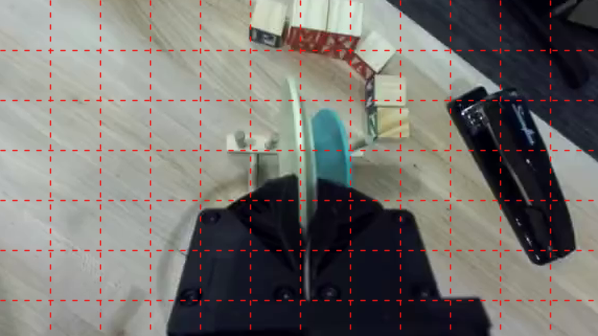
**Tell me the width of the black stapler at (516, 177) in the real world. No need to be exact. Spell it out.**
six centimetres

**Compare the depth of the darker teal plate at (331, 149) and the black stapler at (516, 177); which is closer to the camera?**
the darker teal plate

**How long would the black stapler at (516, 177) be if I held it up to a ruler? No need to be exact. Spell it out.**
seventeen centimetres

